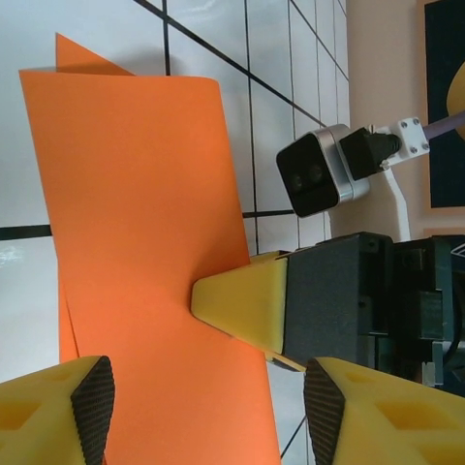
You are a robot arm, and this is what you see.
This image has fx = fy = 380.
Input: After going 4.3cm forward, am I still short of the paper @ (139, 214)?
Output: Yes
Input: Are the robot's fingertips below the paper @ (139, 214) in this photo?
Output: Yes.
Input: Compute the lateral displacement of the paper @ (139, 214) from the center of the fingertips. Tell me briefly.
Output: The left/right displacement of the paper @ (139, 214) relative to the tool tip is 0.027m left.
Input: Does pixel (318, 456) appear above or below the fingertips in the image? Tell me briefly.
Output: Pixel (318, 456) appears below the fingertips in the image.
